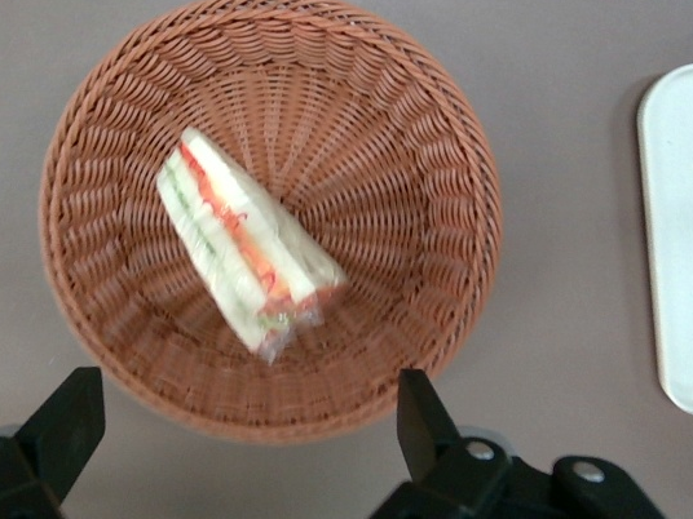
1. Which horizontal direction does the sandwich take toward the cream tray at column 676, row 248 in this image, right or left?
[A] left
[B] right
B
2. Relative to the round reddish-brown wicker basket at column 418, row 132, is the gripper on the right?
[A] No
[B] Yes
A
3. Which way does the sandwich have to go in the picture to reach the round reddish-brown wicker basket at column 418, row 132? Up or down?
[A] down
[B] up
B
